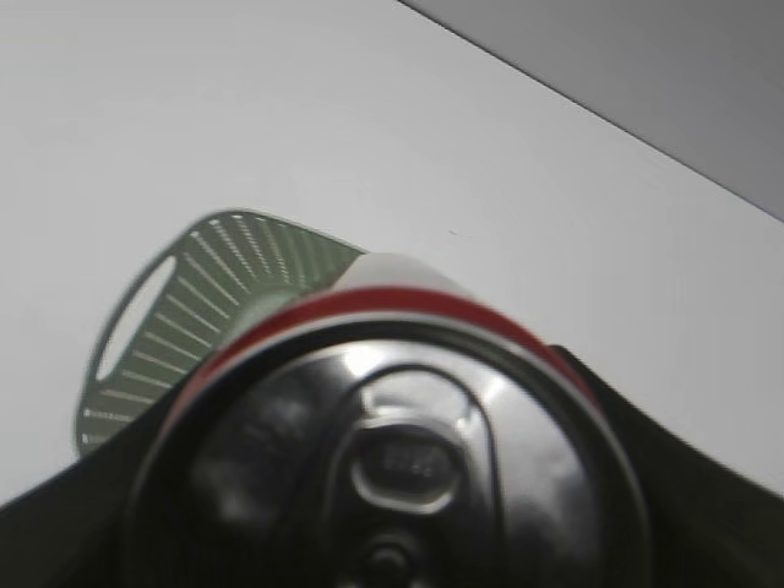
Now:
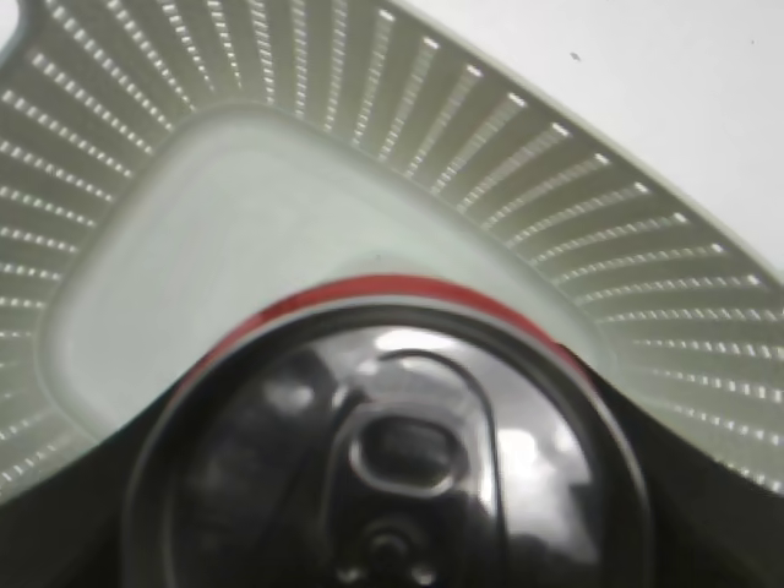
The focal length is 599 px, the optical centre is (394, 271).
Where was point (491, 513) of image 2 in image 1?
moved
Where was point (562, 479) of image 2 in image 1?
moved
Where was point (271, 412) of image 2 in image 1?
moved
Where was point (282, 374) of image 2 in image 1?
moved
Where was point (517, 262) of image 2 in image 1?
hidden
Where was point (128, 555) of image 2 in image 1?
on the gripper
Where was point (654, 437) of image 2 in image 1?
on the gripper
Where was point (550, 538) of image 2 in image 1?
moved
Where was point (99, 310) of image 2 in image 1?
hidden
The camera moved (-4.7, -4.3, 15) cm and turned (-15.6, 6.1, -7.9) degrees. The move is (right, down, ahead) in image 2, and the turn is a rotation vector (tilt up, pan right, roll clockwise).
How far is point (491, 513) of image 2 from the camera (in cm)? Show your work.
Same point in image 1: it moved, so can't triangulate
Estimated depth ≈ 7.2 cm
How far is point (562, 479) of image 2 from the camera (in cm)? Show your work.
Same point in image 1: it moved, so can't triangulate
Estimated depth ≈ 7.5 cm
